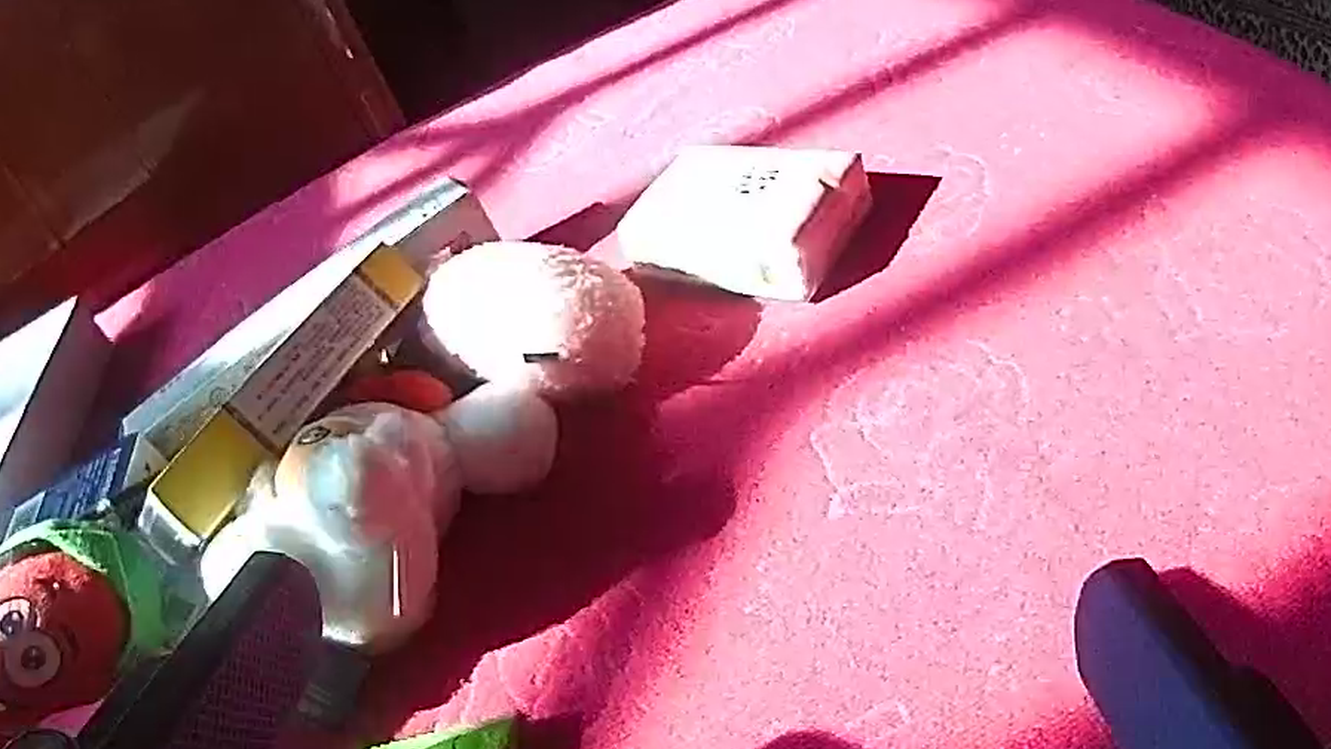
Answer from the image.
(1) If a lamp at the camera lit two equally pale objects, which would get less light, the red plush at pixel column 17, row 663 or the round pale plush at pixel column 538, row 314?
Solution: The round pale plush
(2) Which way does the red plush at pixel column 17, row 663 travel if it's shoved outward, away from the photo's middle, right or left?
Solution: Left
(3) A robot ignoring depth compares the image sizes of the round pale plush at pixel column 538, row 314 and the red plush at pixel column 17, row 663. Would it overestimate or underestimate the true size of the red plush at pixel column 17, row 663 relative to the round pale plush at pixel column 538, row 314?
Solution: Overestimate
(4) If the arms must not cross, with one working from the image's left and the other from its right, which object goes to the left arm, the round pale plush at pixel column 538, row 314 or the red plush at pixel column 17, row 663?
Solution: The red plush
